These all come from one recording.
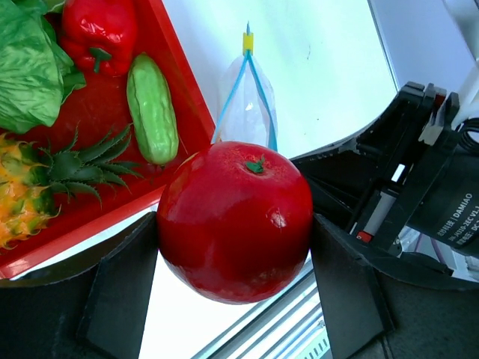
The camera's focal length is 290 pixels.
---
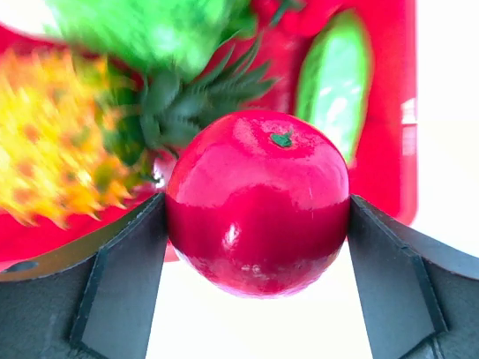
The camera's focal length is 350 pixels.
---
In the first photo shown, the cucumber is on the left.
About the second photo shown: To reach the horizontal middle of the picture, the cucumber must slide left.
